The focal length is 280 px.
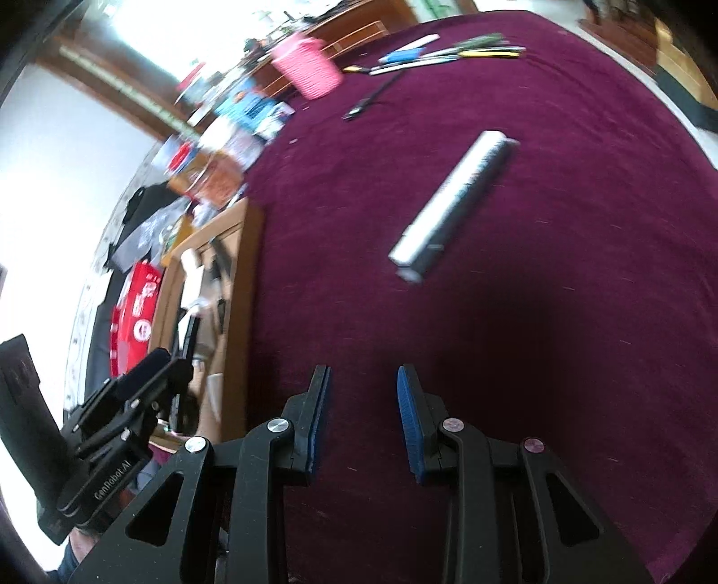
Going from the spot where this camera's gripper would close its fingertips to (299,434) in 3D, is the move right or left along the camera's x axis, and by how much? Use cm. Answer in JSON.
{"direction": "left", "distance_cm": 2.0}

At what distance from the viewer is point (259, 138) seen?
1.390ft

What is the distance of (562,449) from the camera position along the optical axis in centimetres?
10.4

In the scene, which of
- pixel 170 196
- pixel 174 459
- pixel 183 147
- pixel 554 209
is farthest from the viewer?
pixel 170 196

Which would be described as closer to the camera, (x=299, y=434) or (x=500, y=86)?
(x=299, y=434)

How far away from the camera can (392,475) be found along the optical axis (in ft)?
0.493

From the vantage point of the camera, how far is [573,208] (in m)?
0.140

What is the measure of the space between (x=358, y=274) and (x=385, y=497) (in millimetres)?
166

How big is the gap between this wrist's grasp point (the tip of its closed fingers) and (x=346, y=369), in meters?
0.068

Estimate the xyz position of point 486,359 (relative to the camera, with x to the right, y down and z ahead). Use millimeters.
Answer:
(73, 33, 147)

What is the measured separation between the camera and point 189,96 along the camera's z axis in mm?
334

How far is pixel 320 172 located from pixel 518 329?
273 millimetres

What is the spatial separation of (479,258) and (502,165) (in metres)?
0.086

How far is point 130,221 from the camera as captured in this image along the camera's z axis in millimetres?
1029

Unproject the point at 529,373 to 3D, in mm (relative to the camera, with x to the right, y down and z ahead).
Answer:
(95, 39, 131)

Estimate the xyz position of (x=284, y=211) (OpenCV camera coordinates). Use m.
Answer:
(-0.092, -0.110, 0.311)

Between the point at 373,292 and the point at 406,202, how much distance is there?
8.2cm

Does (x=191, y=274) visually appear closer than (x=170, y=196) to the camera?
Yes

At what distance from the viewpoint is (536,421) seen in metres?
0.119

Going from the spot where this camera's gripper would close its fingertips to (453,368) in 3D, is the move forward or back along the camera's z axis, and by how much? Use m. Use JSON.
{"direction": "forward", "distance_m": 0.027}

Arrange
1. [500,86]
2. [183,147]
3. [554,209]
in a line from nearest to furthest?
1. [554,209]
2. [500,86]
3. [183,147]

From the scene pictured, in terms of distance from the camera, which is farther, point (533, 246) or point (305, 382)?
point (305, 382)

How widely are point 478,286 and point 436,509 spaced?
0.143 m

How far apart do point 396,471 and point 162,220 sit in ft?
4.435

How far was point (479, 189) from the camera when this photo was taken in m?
0.175

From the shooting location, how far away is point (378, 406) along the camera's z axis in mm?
173

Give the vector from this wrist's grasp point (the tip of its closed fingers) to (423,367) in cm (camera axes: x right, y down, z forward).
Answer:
(3.8, 0.3, 3.7)
